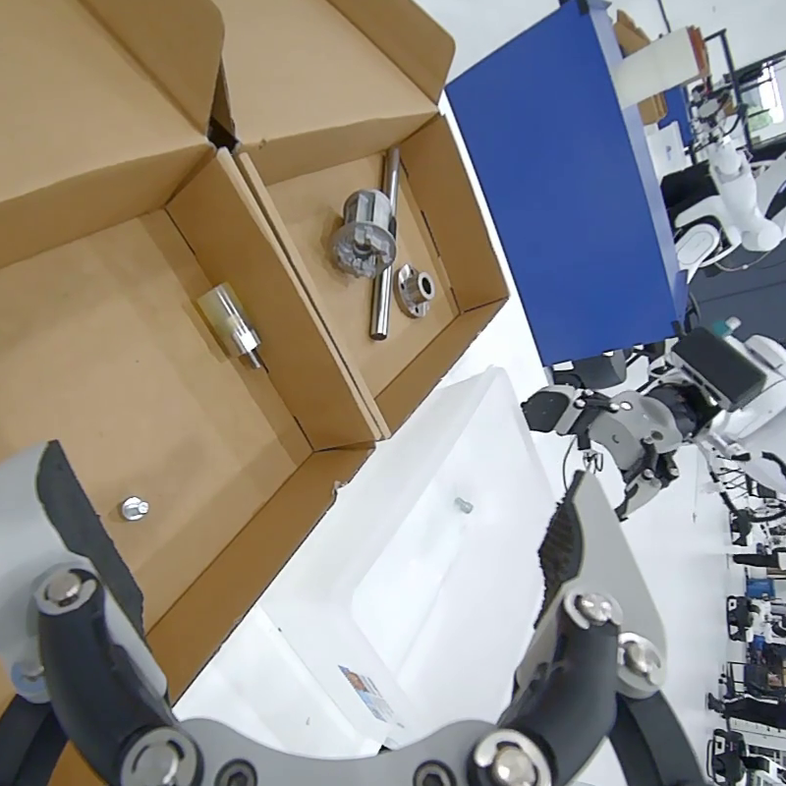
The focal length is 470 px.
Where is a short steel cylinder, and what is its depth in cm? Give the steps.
Position in the image: (228, 323)
Edges: (209, 290), (257, 368)
Size in the image = √((257 − 209)² + (368 − 290)²) = 92 px
Physical size ≈ 6.0 cm
Distance = focal length × physical size / size in the image = 470 × 6.0 / 92 = 30.7 cm
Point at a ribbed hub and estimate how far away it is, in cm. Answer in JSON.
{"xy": [359, 237], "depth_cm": 39.7}
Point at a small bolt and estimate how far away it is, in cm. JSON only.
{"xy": [133, 509], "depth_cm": 25.9}
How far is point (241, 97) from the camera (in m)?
0.297
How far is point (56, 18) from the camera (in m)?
0.227
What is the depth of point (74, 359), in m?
0.256
